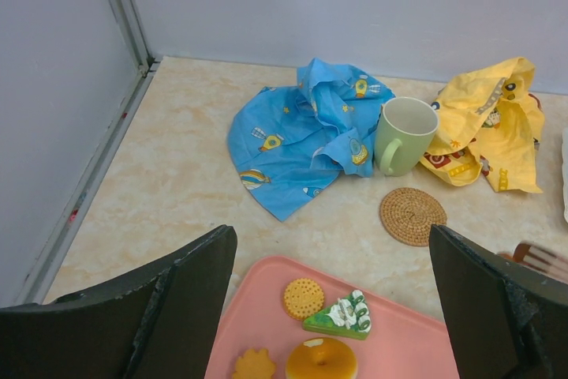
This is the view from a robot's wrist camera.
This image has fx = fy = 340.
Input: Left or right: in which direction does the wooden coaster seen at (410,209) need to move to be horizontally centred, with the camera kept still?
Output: left
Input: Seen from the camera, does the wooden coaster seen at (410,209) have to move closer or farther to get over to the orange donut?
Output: closer
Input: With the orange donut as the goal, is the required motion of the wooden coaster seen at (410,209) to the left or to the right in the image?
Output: left
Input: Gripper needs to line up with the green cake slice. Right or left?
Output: right
